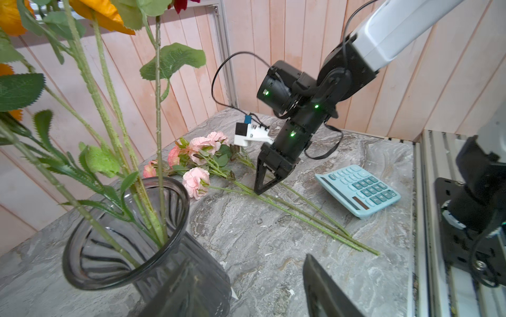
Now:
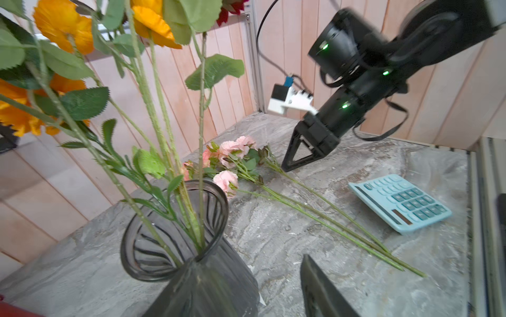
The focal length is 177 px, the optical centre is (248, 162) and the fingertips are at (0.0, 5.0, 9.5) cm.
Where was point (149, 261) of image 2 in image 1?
[100, 268]
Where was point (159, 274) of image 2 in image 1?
[109, 280]
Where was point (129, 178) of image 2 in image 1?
[73, 178]
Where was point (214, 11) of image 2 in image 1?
out of view
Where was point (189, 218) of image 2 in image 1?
[149, 218]
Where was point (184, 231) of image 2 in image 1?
[144, 232]
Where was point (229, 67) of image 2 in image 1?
[188, 57]
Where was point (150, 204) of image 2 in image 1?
[102, 206]
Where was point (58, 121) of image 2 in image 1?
out of view
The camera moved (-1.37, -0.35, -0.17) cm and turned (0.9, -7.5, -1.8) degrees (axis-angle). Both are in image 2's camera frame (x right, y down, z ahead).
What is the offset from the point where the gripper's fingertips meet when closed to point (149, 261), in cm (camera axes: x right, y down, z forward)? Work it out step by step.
In image 1: (100, 268)
Lens distortion: small
Corrected for the turn = (100, 268) rotated by (-0.9, 7.5, 1.8) degrees = (132, 258)
Shift in x = 132 - 149 = -17 px
Pixels from centre = 132 - 248 = -116 px
Depth = (focal length × move right - pixels from centre × move ahead) / shift = (177 × (-1.37) - (-116) × (-0.17)) / (-17) = (-242.49 - 19.72) / (-17) = -262.21 / (-17) = 15.4 cm
Right of the camera ≈ -8.7 cm
Down from the camera ≈ 8.0 cm
From the fingertips = (right, down, depth) - fingertips = (-8.7, 8.0, 15.4) - (0.0, 5.0, 9.5) = (-8.7, 3.0, 5.9) cm
Between the fingers? no
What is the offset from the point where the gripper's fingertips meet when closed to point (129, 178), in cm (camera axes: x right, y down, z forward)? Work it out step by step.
In image 1: (73, 178)
Lens distortion: small
Corrected for the turn = (73, 178) rotated by (-0.9, 7.5, 1.8) degrees = (113, 174)
Shift in x = 113 - 129 = -16 px
Pixels from centre = 113 - 248 = -135 px
Depth = (focal length × move right - pixels from centre × move ahead) / shift = (177 × (-1.37) - (-135) × (-0.17)) / (-16) = (-242.49 - 22.95) / (-16) = -265.44 / (-16) = 16.6 cm
Right of the camera = (x - centre x) × depth / focal length = (129 - 248) × 16.6 / 177 = -11.2 cm
Down from the camera = (y - centre y) × depth / focal length = (178 - 162) × 16.6 / 177 = 1.5 cm
From the fingertips = (right, down, depth) - fingertips = (-11.2, 1.5, 16.6) - (0.0, 5.0, 9.5) = (-11.2, -3.5, 7.1) cm
Between the fingers? no
